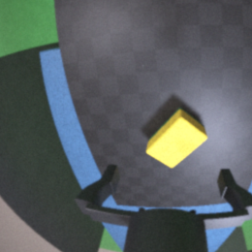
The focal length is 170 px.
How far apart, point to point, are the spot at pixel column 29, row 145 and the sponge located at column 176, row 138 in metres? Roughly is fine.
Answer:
0.55 m
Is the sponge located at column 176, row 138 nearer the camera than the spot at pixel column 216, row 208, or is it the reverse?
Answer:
The sponge located at column 176, row 138
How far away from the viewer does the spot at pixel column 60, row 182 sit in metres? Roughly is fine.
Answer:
0.75 m
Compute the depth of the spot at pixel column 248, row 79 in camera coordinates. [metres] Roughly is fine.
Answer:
0.21 m
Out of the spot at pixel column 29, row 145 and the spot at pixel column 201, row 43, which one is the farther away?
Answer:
The spot at pixel column 29, row 145
